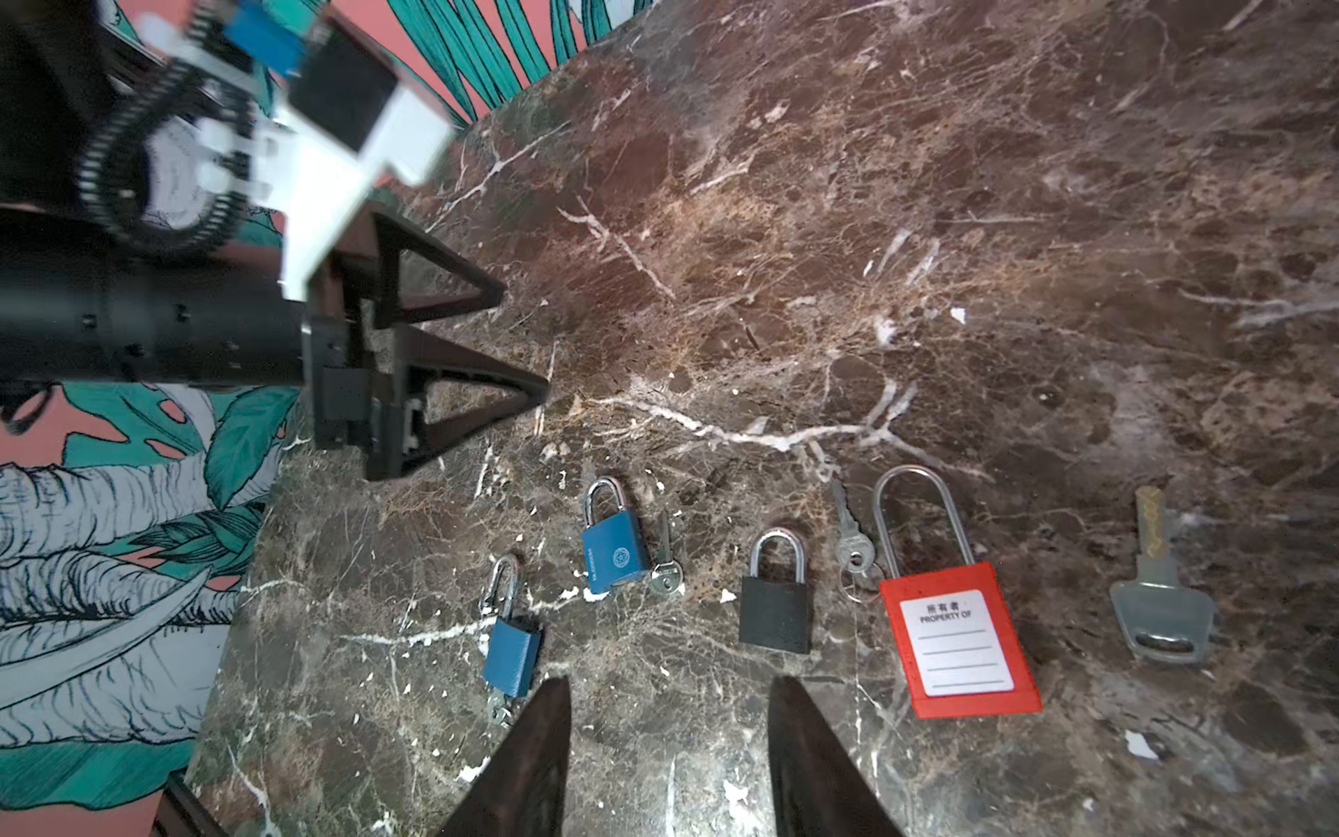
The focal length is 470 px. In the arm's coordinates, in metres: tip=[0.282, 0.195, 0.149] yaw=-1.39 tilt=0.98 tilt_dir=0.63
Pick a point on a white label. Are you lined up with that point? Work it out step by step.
White label: at (959, 637)
Spot straight below the gripper: (835, 664)
Error right in the image ≈ 0.049 m
Error up in the image ≈ 0.009 m
Image right, in the arm's axes = (cos(yaw), sin(yaw)) = (cos(-1.39), sin(-1.39)) = (0.180, -0.984)
Image up, in the arm's axes = (-sin(yaw), cos(yaw)) = (0.984, 0.180)
Move = error right × image right + error up × image up = 0.049 × (0.180, -0.984) + 0.009 × (0.984, 0.180) = (0.018, -0.047) m
New position = tip + move = (0.282, 0.195) + (0.018, -0.047) = (0.300, 0.148) m
Length of the move = √(0.018² + (-0.047)²) = 0.050 m
Lined up (within 0.02 m)? 0.050 ≥ 0.02, so no
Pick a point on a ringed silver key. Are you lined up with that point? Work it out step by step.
Ringed silver key: at (851, 552)
Spot straight below the gripper: (835, 664)
Error right in the image ≈ 0.014 m
Error up in the image ≈ 0.042 m
Image right, in the arm's axes = (cos(yaw), sin(yaw)) = (cos(-1.39), sin(-1.39)) = (0.180, -0.984)
Image up, in the arm's axes = (-sin(yaw), cos(yaw)) = (0.984, 0.180)
Move = error right × image right + error up × image up = 0.014 × (0.180, -0.984) + 0.042 × (0.984, 0.180) = (0.044, -0.006) m
New position = tip + move = (0.282, 0.195) + (0.044, -0.006) = (0.326, 0.189) m
Length of the move = √(0.044² + (-0.006)²) = 0.044 m
Lined up (within 0.02 m)? 0.044 ≥ 0.02, so no
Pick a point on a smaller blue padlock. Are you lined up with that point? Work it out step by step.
Smaller blue padlock: at (513, 649)
Spot straight below the gripper: (835, 664)
Error right in the image ≈ -0.188 m
Error up in the image ≈ 0.005 m
Image right, in the arm's axes = (cos(yaw), sin(yaw)) = (cos(-1.39), sin(-1.39)) = (0.180, -0.984)
Image up, in the arm's axes = (-sin(yaw), cos(yaw)) = (0.984, 0.180)
Move = error right × image right + error up × image up = -0.188 × (0.180, -0.984) + 0.005 × (0.984, 0.180) = (-0.029, 0.186) m
New position = tip + move = (0.282, 0.195) + (-0.029, 0.186) = (0.253, 0.381) m
Length of the move = √((-0.029)² + 0.186²) = 0.188 m
Lined up (within 0.02 m)? 0.188 ≥ 0.02, so no
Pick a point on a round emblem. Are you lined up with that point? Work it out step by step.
Round emblem: at (618, 559)
Spot straight below the gripper: (835, 664)
Error right in the image ≈ -0.106 m
Error up in the image ≈ 0.048 m
Image right, in the arm's axes = (cos(yaw), sin(yaw)) = (cos(-1.39), sin(-1.39)) = (0.180, -0.984)
Image up, in the arm's axes = (-sin(yaw), cos(yaw)) = (0.984, 0.180)
Move = error right × image right + error up × image up = -0.106 × (0.180, -0.984) + 0.048 × (0.984, 0.180) = (0.028, 0.113) m
New position = tip + move = (0.282, 0.195) + (0.028, 0.113) = (0.310, 0.308) m
Length of the move = √(0.028² + 0.113²) = 0.116 m
Lined up (within 0.02 m)? 0.116 ≥ 0.02, so no
